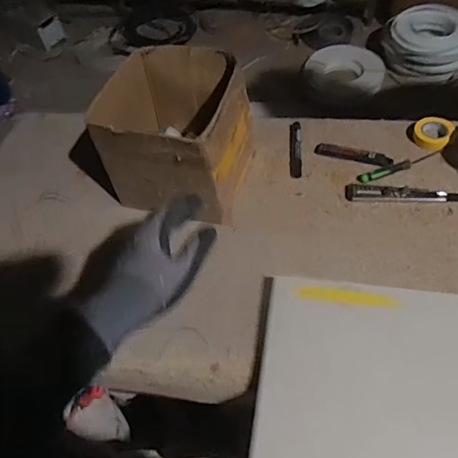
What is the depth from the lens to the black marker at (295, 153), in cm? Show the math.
Edges: (295, 121), (295, 178)
True span across the view: about 10.1 cm
Span in pixels = 178 - 121 = 57 px
Focal length: about 450 px
Distance = focal length * true span / span in pixels = 450 * 10.1 / 57 = 79.7 cm
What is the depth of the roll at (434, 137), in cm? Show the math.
Edges: (412, 130), (454, 130)
True span across the view: about 7.2 cm
Span in pixels = 454 - 412 = 42 px
Distance = focal length * true span / span in pixels = 450 * 7.2 / 42 = 77.1 cm
